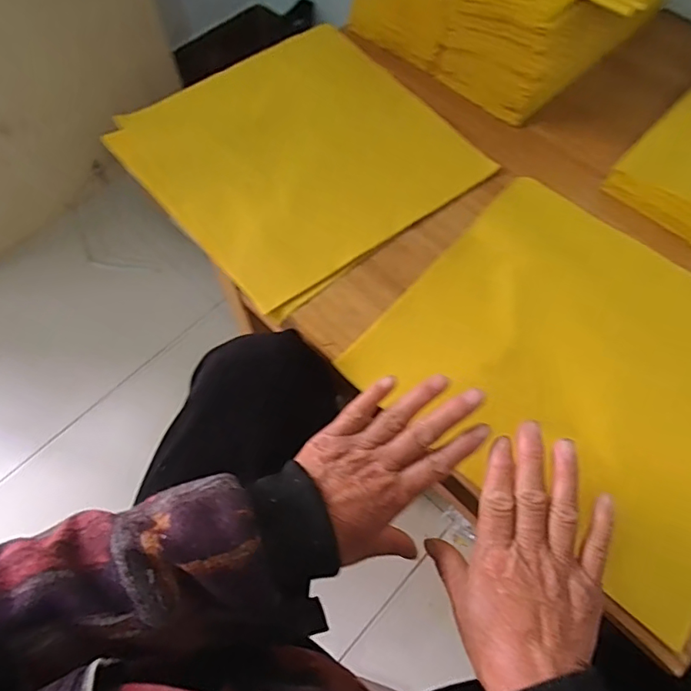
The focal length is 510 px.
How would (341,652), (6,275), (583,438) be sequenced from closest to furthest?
(583,438)
(341,652)
(6,275)

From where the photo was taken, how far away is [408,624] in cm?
73.7

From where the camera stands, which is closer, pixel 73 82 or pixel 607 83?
pixel 607 83

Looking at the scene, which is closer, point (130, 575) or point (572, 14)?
point (130, 575)

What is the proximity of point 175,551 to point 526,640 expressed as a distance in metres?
0.202

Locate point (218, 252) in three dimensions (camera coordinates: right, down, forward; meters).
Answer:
(-0.122, -0.090, 0.489)

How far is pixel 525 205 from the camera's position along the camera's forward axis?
0.507m

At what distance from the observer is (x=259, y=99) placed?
0.574 metres

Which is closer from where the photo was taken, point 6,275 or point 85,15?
point 85,15

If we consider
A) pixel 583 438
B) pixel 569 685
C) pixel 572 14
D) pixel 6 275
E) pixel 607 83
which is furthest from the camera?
pixel 6 275

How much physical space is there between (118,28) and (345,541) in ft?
3.635

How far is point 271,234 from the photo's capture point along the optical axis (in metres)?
0.503

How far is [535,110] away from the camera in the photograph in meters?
0.568

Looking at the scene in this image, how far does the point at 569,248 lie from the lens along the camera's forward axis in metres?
0.478

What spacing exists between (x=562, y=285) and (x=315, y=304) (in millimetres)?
226

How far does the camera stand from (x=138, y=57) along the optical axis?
1063 millimetres

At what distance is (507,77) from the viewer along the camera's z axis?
54.7 cm

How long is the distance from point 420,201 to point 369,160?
70 millimetres

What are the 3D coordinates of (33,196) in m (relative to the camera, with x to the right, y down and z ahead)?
(-0.626, -0.298, 1.020)

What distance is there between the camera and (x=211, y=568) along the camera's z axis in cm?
27.5

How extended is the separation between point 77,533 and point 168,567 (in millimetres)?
55

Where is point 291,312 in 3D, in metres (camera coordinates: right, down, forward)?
(-0.050, -0.031, 0.470)

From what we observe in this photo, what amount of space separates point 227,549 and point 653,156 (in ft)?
1.714
